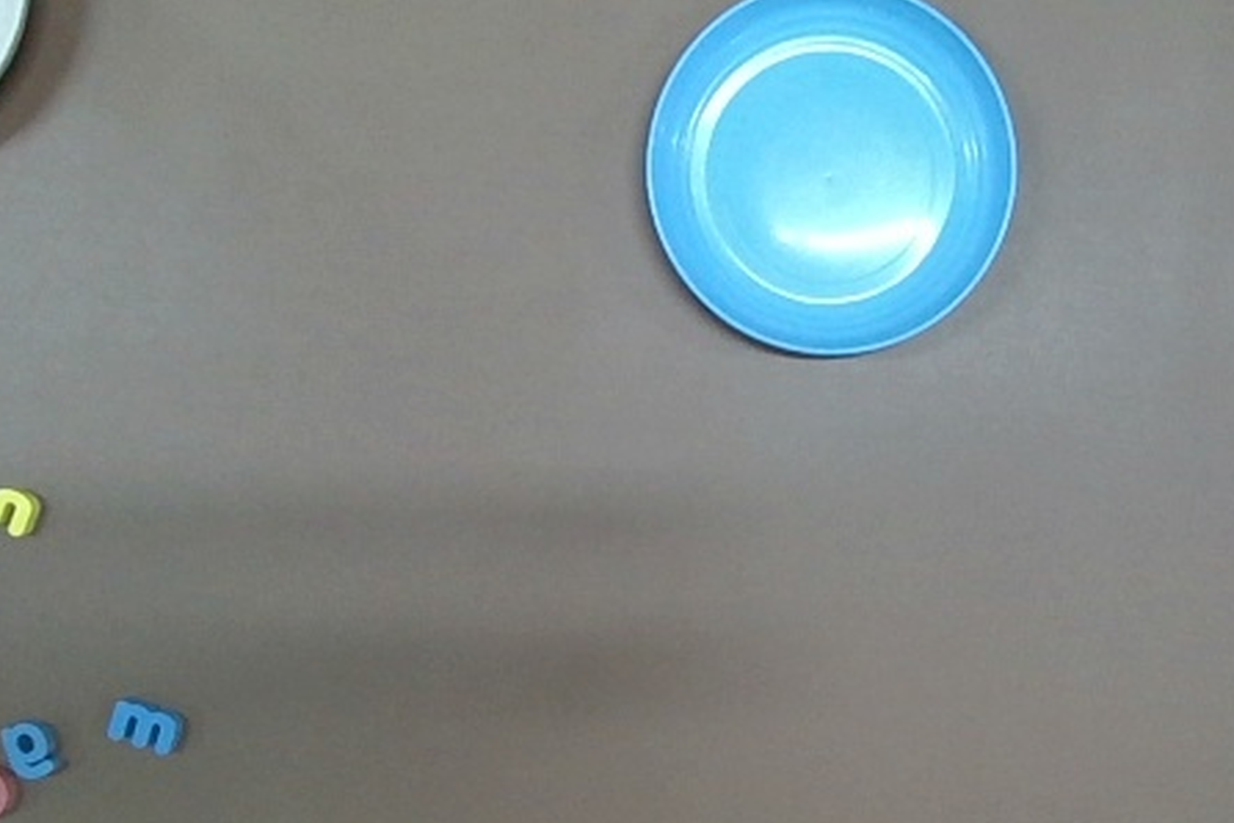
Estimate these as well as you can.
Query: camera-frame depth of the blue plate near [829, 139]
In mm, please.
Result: ~586 millimetres
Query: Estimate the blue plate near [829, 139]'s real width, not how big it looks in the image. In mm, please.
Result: ~196 millimetres
